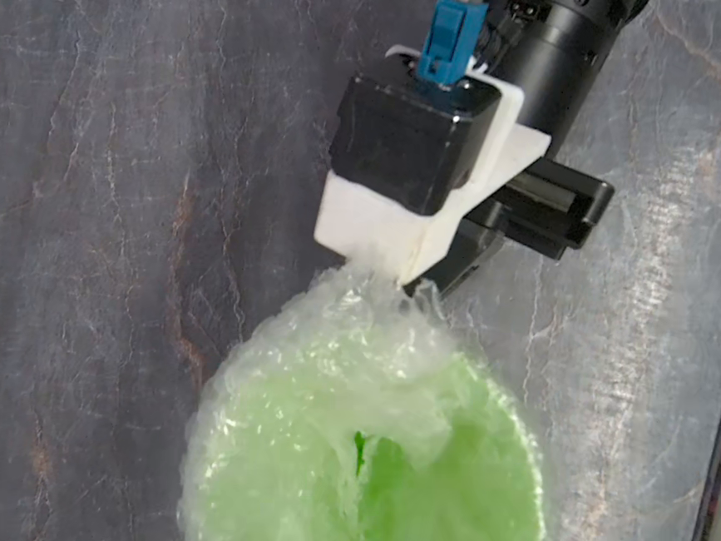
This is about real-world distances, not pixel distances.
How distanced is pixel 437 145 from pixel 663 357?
22.0 cm

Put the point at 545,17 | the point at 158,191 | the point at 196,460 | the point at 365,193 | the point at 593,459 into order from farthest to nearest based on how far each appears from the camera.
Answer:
the point at 158,191 > the point at 593,459 > the point at 545,17 > the point at 365,193 > the point at 196,460

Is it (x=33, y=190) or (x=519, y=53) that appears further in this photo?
(x=33, y=190)

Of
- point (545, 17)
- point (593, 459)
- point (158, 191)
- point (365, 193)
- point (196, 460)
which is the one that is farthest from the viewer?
point (158, 191)

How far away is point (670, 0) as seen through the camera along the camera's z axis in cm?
33.2

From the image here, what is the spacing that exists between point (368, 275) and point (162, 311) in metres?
0.206

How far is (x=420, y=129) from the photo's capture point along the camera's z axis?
0.467 ft

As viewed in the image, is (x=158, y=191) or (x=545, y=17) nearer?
(x=545, y=17)

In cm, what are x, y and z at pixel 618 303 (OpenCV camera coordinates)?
(12.5, 1.6, 31.2)

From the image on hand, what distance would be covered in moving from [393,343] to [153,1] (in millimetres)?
305

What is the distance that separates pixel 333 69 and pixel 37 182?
19.7 cm

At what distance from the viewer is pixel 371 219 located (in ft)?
0.497

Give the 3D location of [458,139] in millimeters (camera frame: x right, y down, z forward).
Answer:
(22, -29, 142)

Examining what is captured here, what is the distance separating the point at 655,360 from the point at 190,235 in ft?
0.823

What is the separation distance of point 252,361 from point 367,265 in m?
0.041

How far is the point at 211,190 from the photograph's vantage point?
32.5 centimetres

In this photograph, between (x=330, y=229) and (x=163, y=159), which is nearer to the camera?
(x=330, y=229)

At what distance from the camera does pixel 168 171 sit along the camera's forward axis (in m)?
0.327

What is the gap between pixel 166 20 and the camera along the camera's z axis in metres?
0.340

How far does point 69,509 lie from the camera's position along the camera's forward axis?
11.89 inches

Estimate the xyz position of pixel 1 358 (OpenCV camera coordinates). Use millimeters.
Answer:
(-226, 52, 315)

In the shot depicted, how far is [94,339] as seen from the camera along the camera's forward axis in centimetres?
31.5

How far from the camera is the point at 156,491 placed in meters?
0.303
